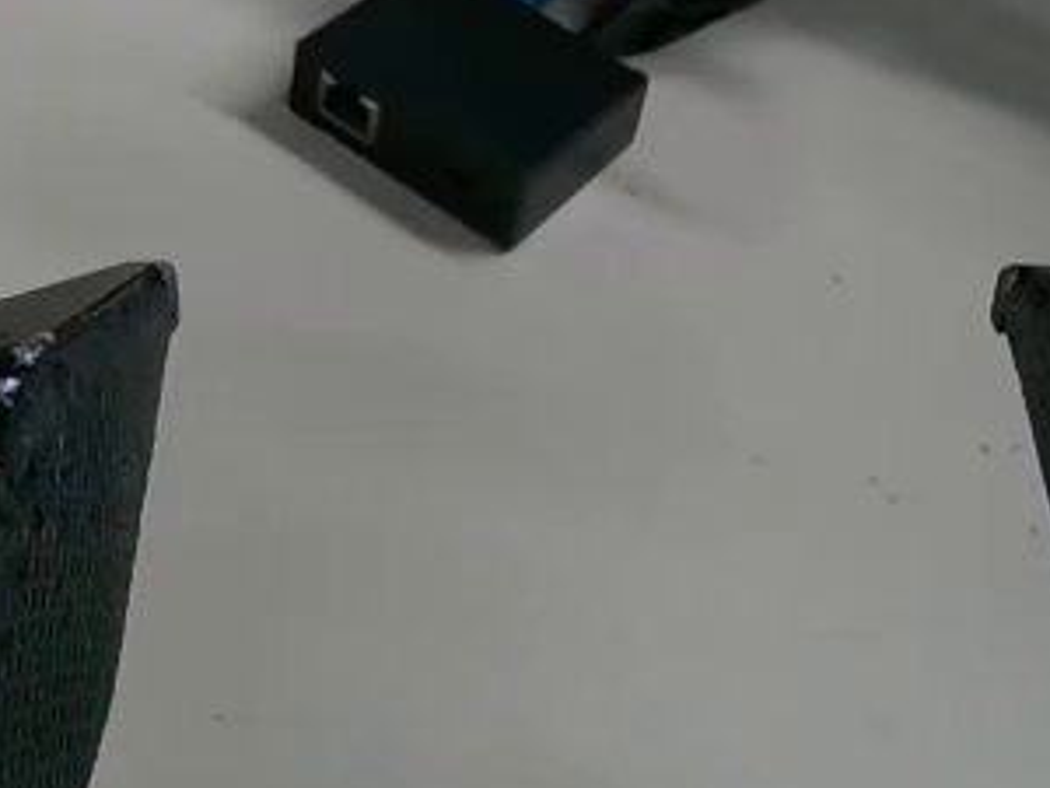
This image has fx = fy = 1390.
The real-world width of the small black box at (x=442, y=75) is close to 56 mm.
